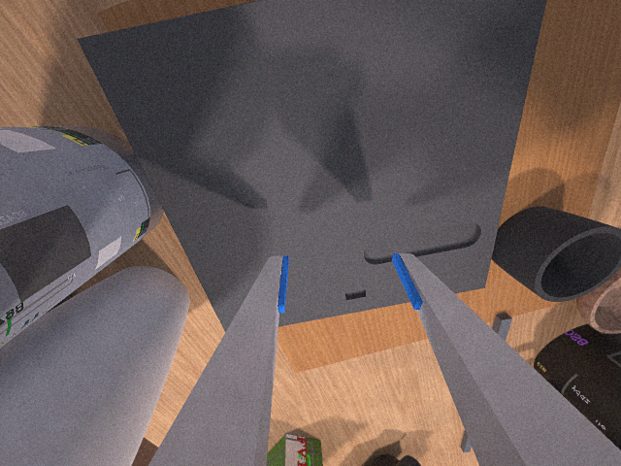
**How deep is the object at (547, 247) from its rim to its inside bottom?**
Around 2.6cm.

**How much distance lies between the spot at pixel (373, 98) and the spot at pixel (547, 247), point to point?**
Around 12.3cm.

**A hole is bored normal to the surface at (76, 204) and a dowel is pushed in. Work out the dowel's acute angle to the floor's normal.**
Around 90 degrees.

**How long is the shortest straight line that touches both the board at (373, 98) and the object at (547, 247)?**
Around 0.6cm.

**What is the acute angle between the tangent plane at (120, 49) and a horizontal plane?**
Around 0 degrees.

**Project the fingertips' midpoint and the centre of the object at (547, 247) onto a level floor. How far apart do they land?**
Around 13.8cm.

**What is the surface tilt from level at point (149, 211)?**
Around 89 degrees.

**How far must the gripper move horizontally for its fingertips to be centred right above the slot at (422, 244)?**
Around 5.8cm.

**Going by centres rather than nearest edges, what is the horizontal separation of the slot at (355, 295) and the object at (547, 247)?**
Around 12.3cm.

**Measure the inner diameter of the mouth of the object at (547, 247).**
Around 4.3cm.

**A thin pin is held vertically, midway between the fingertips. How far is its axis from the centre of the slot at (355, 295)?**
Around 5.2cm.

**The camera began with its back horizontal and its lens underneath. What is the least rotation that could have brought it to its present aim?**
Around 26 degrees.

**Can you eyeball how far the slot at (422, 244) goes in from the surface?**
Around 0.3cm.

